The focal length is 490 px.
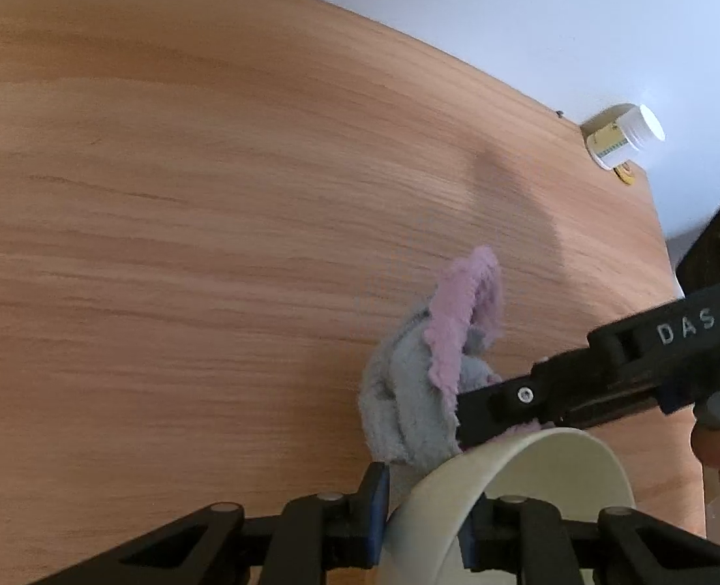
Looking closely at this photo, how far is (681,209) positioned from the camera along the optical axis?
0.552m

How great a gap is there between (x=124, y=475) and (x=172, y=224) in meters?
0.114

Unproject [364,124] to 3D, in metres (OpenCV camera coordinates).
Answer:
(0.001, -0.106, 0.295)

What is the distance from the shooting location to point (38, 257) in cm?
18.4

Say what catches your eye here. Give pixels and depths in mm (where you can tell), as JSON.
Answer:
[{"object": "wooden bench", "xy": [175, 249], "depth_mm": 216}, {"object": "white-capped jar", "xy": [621, 138], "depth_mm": 395}, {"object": "bunched cloth", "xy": [422, 379]}]

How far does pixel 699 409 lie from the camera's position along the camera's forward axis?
14.4 cm

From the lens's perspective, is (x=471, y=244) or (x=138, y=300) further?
(x=471, y=244)

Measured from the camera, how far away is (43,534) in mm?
149

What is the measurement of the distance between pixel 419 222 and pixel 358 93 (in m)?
0.097

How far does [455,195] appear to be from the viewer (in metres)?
0.312

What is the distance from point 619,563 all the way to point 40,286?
0.736 ft

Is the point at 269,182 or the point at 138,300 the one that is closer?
the point at 138,300

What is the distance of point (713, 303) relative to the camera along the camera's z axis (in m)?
0.115

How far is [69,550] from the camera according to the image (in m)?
0.152

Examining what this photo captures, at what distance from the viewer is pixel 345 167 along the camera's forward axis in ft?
0.909

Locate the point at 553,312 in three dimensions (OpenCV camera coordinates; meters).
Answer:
(0.134, 0.012, 0.323)

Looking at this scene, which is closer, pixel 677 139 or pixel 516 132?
pixel 516 132

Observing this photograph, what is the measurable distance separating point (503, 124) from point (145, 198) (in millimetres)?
276
